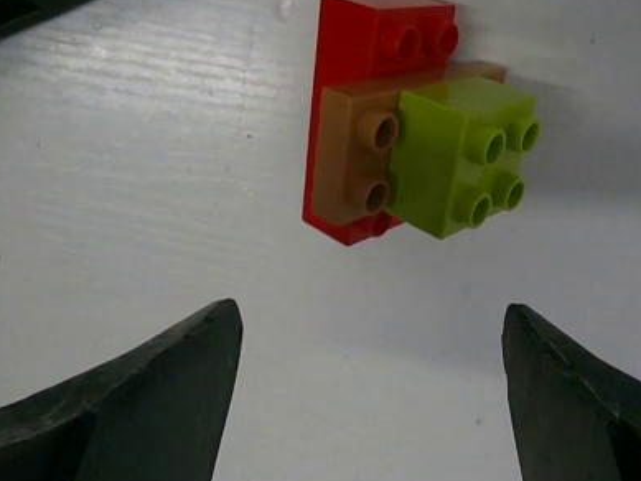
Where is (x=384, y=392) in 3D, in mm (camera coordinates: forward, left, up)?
(247, -25, -59)

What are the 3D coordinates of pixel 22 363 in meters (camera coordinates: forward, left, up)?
(0.262, 0.115, -0.048)

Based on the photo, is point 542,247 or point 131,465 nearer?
point 131,465

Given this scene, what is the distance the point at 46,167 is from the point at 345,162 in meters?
0.117

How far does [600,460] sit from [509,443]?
0.190m

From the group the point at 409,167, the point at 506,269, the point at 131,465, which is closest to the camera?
the point at 131,465

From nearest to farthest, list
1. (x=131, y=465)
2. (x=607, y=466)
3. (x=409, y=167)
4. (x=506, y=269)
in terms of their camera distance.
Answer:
(x=607, y=466), (x=131, y=465), (x=409, y=167), (x=506, y=269)

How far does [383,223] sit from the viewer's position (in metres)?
0.175

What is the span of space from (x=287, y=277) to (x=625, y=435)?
0.162 meters

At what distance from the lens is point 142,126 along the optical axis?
206 mm

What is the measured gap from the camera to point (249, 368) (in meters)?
0.250

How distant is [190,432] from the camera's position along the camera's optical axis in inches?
4.77

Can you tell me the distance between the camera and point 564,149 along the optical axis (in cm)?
19.1

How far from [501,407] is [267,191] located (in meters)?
0.123

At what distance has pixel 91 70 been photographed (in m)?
0.199

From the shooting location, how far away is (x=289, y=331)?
239mm

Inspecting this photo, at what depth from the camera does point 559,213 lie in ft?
0.661

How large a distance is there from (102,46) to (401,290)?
0.121 meters

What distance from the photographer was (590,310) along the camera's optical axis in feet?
0.715

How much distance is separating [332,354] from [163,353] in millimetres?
135

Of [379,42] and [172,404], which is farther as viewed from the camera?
[379,42]

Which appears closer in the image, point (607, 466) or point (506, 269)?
point (607, 466)

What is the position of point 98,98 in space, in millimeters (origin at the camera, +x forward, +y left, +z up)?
(203, 67, 43)
